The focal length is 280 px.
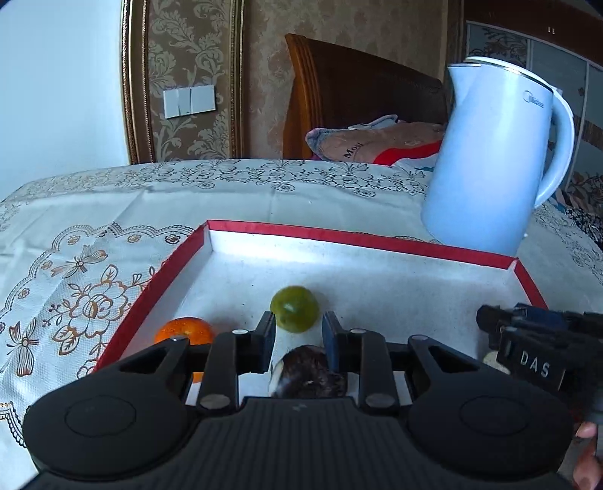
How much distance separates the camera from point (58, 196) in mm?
376

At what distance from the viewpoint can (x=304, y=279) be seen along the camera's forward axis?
23.8 centimetres

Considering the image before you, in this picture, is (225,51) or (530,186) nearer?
(530,186)

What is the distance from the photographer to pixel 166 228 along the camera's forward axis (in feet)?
0.988

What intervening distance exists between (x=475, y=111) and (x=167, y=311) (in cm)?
34.7

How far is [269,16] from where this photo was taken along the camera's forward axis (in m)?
0.787

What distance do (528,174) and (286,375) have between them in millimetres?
317

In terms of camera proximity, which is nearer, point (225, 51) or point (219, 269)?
point (219, 269)

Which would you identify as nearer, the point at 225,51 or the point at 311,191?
the point at 311,191

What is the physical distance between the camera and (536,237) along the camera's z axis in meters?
0.337

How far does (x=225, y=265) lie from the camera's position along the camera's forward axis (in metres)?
0.248

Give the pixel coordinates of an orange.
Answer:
(185, 332)

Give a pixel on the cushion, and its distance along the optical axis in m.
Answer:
(372, 145), 0.942 m

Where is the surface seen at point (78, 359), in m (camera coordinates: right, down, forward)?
(-0.165, 0.082, 0.153)

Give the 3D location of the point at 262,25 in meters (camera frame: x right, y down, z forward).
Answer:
(-0.130, -0.836, 0.794)

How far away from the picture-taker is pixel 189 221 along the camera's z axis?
1.031 feet

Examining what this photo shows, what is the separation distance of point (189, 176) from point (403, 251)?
356 millimetres

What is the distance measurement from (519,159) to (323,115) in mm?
932

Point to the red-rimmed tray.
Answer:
(361, 241)

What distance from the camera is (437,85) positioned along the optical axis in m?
1.849

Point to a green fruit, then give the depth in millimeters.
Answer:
[295,308], 181 millimeters
